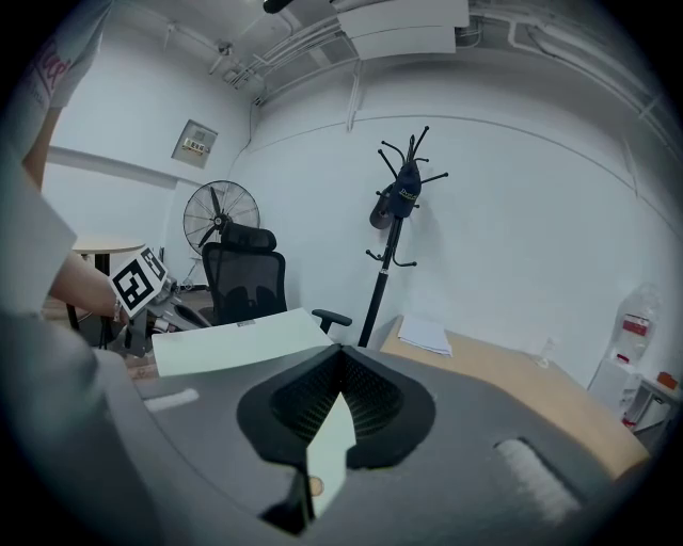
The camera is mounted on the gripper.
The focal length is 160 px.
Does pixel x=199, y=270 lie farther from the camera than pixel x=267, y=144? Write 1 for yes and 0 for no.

1

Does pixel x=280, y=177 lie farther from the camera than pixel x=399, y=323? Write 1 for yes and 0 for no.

1

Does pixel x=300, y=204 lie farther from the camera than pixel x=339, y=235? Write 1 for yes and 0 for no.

1

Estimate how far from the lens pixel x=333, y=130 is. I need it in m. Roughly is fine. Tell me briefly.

1.1 m or so.

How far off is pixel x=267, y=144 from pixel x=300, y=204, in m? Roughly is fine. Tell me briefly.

roughly 1.1 m

